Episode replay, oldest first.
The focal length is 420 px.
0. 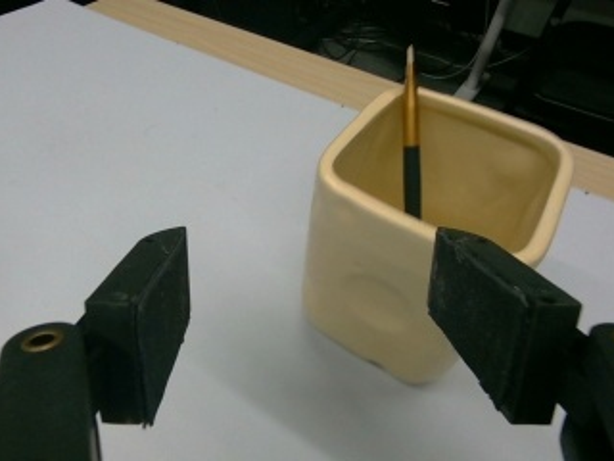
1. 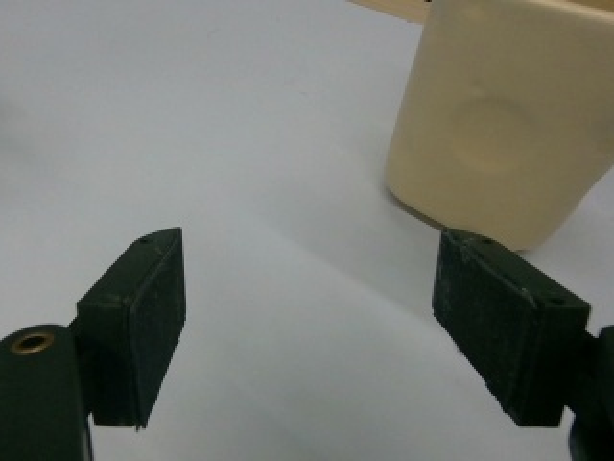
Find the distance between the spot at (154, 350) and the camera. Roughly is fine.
3 inches.
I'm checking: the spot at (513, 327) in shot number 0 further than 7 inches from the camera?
No.
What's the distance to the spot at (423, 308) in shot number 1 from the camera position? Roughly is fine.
7 inches.
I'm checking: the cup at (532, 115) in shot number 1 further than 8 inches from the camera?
No.
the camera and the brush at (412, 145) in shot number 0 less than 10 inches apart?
Yes.
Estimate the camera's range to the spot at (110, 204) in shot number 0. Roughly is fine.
11 inches.
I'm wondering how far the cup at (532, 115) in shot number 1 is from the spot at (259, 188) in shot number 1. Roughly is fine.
5 inches.
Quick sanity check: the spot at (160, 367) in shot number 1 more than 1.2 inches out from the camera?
Yes.
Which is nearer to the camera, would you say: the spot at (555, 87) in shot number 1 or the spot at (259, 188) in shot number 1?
The spot at (555, 87) in shot number 1.
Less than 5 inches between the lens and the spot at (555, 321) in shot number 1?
Yes.
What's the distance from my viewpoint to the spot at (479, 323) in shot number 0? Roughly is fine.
3 inches.
